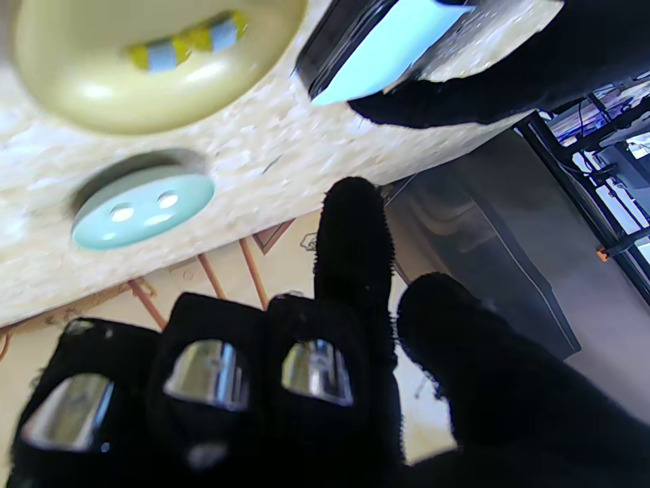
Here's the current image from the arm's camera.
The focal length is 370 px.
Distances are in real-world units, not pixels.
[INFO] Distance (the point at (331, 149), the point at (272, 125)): 126mm
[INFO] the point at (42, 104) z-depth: 107mm
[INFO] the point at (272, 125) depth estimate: 257mm
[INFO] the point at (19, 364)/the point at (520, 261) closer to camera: the point at (19, 364)
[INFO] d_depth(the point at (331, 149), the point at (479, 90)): 160mm
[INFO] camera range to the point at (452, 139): 646mm
